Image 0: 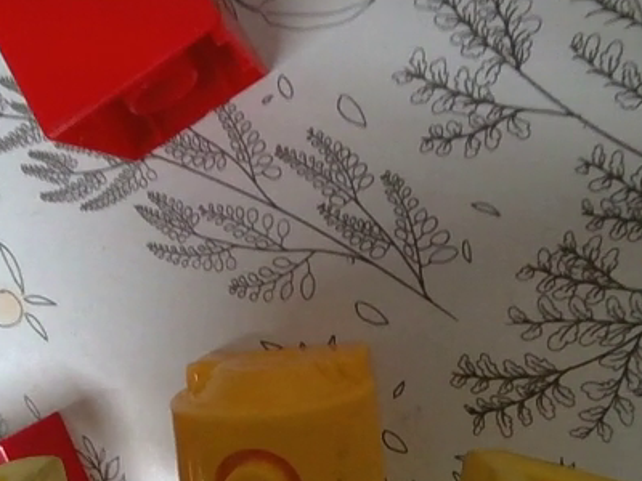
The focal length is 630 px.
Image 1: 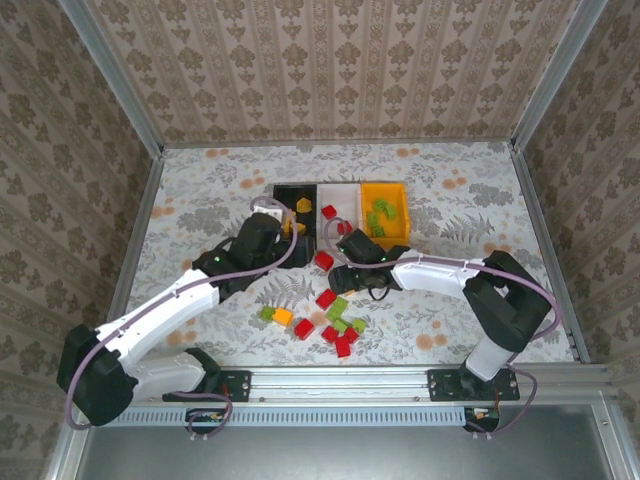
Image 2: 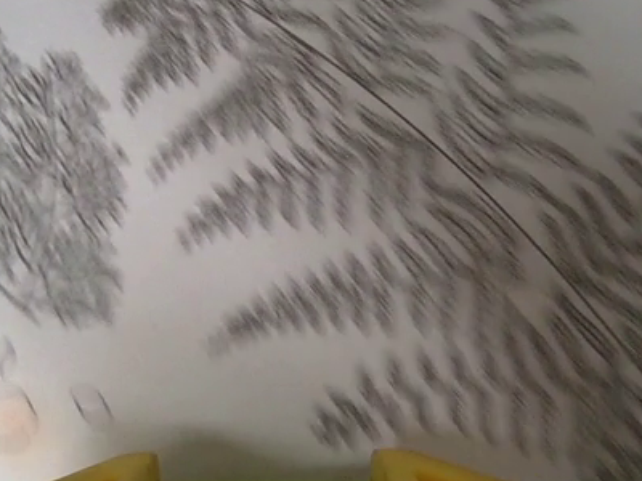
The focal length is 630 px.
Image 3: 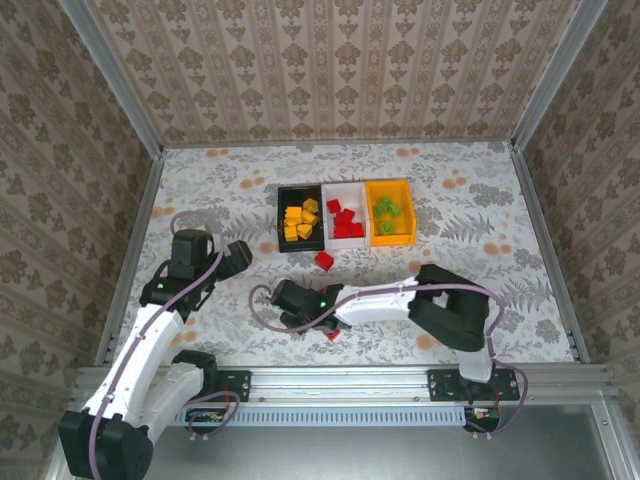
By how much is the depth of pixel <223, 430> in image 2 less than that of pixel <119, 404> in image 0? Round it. 2 centimeters
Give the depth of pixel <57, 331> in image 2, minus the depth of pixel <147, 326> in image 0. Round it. -2 centimeters
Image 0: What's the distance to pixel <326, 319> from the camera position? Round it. about 12 centimeters
